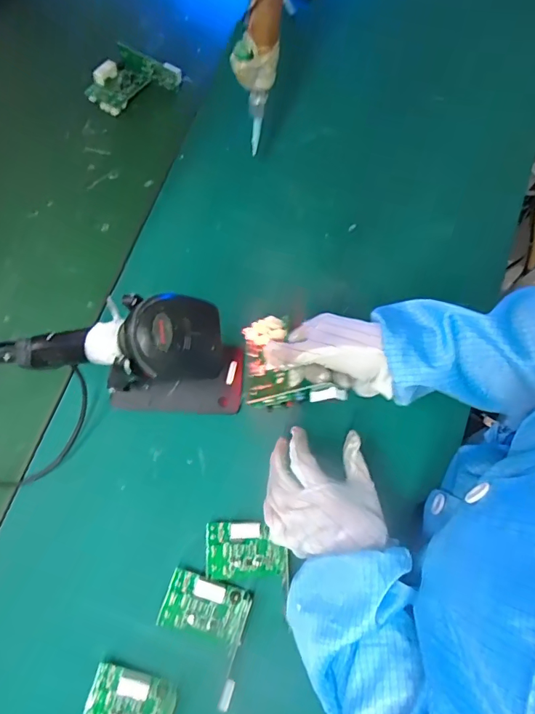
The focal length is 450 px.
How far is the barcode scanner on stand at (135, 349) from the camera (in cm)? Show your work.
Edges: (0, 344), (243, 356)
True size ≈ 23.7 cm
Size in pixels = √((243 − 0)² + (356 − 344)²) = 243 px
Depth = focal length × true size ÷ size in pixels = 450 × 23.7 ÷ 243 = 43.9 cm
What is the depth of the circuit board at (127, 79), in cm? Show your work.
Edges: (103, 61), (173, 90)
True size ≈ 10.8 cm
Size in pixels = √((173 − 103)² + (90 − 61)²) = 76 px
Depth = focal length × true size ÷ size in pixels = 450 × 10.8 ÷ 76 = 63.9 cm
